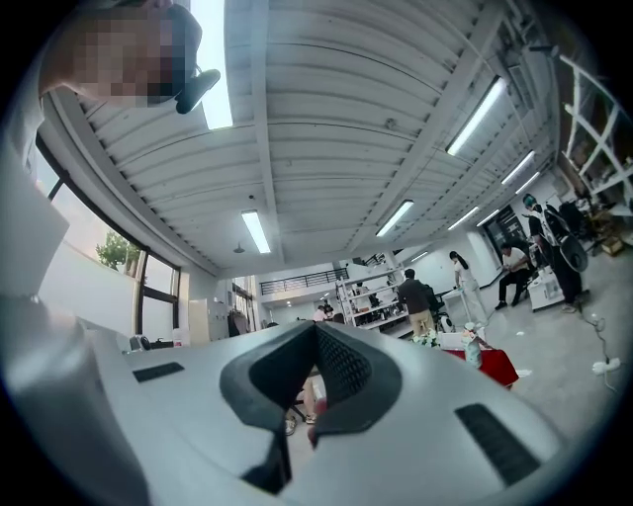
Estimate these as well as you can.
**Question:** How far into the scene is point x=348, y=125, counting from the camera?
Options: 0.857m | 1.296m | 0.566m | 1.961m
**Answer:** 1.296m

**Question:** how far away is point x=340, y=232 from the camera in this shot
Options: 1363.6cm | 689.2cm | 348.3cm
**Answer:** 348.3cm

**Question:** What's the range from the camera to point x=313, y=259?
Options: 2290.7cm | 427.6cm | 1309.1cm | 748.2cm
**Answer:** 427.6cm

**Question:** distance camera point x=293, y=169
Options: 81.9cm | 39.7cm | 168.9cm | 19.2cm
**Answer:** 168.9cm

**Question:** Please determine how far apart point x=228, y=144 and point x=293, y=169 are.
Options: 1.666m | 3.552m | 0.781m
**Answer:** 0.781m

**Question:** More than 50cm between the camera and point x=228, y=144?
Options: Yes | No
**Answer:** Yes

